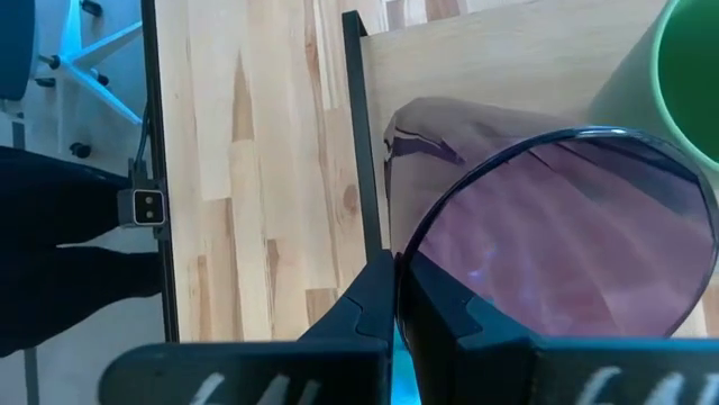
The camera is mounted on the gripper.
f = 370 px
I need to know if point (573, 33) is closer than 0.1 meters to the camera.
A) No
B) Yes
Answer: A
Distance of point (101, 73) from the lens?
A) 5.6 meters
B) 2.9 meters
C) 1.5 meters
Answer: C
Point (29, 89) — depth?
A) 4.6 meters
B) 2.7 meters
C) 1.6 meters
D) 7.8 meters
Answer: C
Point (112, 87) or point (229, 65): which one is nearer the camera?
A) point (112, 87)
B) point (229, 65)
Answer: B
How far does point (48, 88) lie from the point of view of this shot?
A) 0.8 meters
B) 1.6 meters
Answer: B
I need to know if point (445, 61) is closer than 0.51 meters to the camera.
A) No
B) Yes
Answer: B
